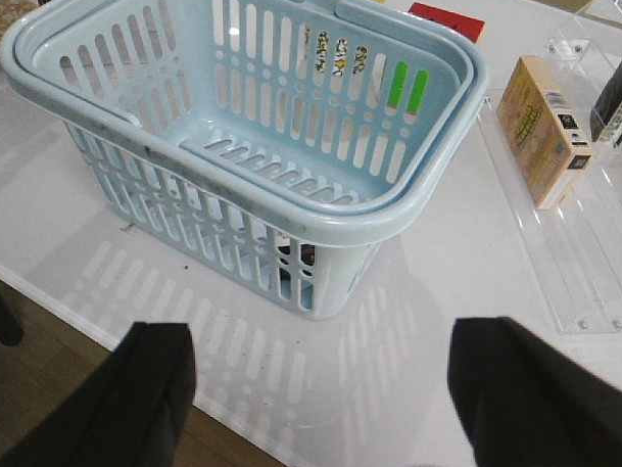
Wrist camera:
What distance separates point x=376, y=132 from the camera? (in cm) about 47.2 centimetres
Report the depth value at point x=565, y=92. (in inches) about 20.6 inches
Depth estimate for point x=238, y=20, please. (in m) about 0.475 metres
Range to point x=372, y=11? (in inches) about 15.9 inches
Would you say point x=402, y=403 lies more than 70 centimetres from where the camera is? no
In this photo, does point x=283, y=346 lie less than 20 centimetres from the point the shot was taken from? no
